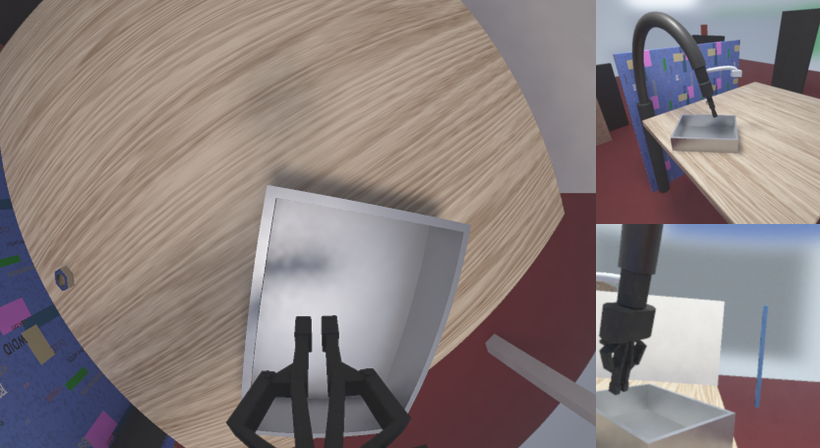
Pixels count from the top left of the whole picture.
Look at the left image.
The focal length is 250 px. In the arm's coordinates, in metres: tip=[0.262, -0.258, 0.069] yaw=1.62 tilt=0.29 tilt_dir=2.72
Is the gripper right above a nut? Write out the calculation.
Nut: pixel (68, 278)
Where the gripper would land: (304, 287)
Error right in the image: about -0.282 m
Error up in the image: about 0.004 m
Image right, in the arm's axes = (cos(yaw), sin(yaw)) = (cos(1.62), sin(1.62)) = (-0.049, 0.999)
Image up, in the arm's axes = (-sin(yaw), cos(yaw)) = (-0.999, -0.049)
Move = error right * image right + error up * image up = -0.282 * (-0.049, 0.999) + 0.004 * (-0.999, -0.049) = (0.010, -0.282) m
Goal = tip + move = (0.262, -0.258) + (0.010, -0.282) = (0.272, -0.540) m
Length of the move = sqrt(0.010^2 + (-0.282)^2) = 0.282 m
Lined up (within 0.02 m)? 0.282 >= 0.02, so no
